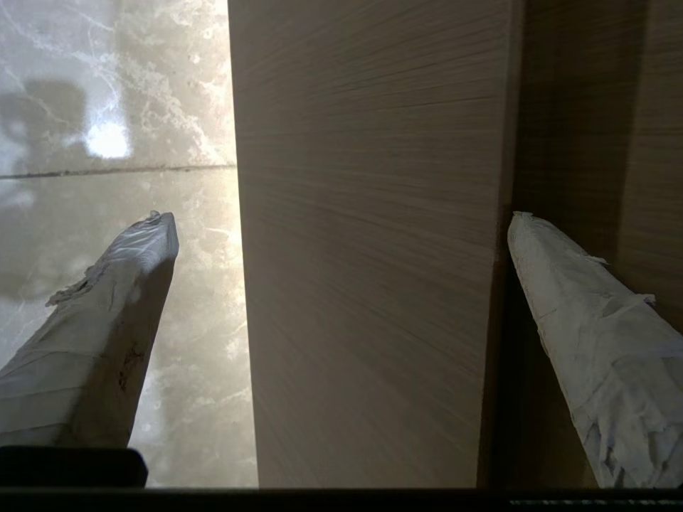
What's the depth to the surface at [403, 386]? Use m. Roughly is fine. ~0.18 m.
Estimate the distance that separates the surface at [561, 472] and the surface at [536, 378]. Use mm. ~27 mm.
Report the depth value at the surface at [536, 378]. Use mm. ~136 mm.
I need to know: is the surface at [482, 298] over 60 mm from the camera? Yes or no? Yes.
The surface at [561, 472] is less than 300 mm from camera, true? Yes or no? Yes.
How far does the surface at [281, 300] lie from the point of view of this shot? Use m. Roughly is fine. ~0.29 m.
